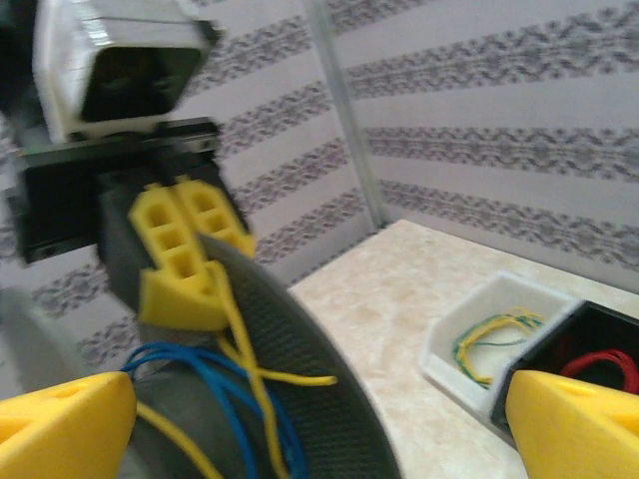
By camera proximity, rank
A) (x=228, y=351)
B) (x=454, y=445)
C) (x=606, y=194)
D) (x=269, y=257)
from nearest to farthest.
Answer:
(x=228, y=351) → (x=454, y=445) → (x=606, y=194) → (x=269, y=257)

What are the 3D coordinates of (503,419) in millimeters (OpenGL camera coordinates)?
(199, -191, -421)

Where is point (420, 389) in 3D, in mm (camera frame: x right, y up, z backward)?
(138, -200, -535)

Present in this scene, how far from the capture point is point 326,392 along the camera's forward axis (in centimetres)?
14.2

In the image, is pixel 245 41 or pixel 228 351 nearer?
pixel 228 351

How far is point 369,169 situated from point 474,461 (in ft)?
2.251

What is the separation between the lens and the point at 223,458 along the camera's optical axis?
15.6cm

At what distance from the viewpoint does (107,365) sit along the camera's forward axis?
2.667 feet

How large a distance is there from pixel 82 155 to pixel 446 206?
743 millimetres

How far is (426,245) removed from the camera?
83.8 cm

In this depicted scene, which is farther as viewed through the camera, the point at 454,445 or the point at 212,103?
the point at 212,103

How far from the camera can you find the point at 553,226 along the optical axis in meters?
0.612

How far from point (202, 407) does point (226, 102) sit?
73.9cm

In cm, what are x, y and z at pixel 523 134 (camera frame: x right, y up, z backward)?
(30.2, 16.2, -57.7)

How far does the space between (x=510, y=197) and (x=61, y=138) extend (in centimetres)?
65.2

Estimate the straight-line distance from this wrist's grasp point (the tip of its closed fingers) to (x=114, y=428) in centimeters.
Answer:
4.7

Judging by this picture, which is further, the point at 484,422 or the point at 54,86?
the point at 484,422

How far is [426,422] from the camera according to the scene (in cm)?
49.0

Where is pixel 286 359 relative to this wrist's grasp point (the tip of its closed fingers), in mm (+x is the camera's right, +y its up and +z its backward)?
(-14, -9, -57)

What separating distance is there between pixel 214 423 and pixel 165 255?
0.232ft

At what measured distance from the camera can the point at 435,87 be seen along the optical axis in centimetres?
67.2

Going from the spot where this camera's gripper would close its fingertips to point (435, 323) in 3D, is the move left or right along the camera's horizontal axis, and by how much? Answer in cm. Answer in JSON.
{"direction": "right", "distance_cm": 15.5}

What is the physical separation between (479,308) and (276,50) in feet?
2.101

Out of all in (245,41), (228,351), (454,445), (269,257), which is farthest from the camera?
(269,257)

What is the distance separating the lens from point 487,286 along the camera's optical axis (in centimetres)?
55.4

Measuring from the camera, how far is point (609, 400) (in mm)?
74

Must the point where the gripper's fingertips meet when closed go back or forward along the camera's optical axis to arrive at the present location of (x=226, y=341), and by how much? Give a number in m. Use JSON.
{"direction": "forward", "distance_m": 0.075}
